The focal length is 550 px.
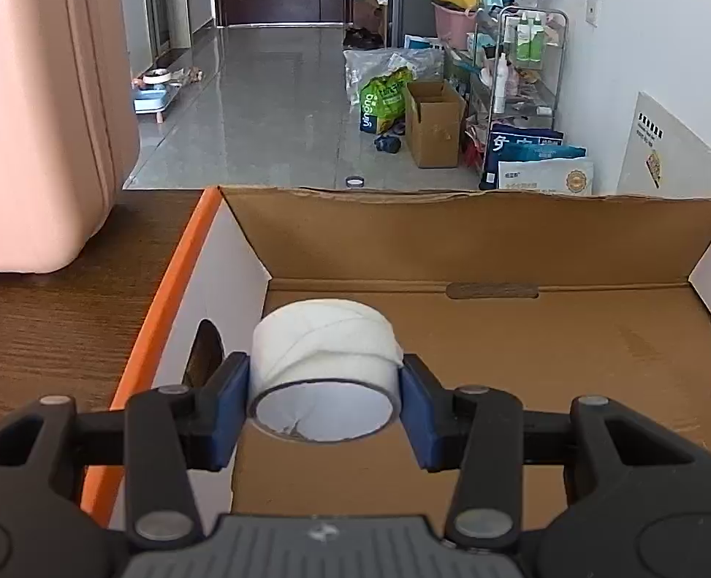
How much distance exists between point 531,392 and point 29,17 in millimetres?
324

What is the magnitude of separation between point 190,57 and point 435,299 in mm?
3661

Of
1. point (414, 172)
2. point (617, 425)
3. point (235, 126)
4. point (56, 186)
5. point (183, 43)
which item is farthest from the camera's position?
point (183, 43)

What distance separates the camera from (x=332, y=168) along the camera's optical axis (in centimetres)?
213.1

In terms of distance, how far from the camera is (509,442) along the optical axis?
0.086 m

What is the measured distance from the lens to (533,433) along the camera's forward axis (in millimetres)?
100

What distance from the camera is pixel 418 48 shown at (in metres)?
2.511

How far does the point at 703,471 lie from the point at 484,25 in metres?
2.048

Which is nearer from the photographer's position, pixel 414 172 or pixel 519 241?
pixel 519 241

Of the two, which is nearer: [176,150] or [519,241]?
[519,241]

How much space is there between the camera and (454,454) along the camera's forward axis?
0.336 feet

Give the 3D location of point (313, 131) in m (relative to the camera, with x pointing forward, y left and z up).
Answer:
(2.434, 0.192, 0.722)

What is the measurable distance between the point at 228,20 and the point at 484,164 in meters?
3.311

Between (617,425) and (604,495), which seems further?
(617,425)

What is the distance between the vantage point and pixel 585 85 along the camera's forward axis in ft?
5.076

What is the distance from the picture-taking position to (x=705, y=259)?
1.034 feet

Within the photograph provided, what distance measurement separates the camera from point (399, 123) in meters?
2.339

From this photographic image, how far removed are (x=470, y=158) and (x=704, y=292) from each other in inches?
71.51

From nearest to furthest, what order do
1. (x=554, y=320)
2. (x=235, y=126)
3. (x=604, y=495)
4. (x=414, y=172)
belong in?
(x=604, y=495), (x=554, y=320), (x=414, y=172), (x=235, y=126)

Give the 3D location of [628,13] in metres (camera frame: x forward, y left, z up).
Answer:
(1.219, -0.758, 0.725)

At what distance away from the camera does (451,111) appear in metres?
1.980

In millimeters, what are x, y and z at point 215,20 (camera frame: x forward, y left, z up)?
(4140, 1177, 2262)

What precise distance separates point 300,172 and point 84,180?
186.1cm
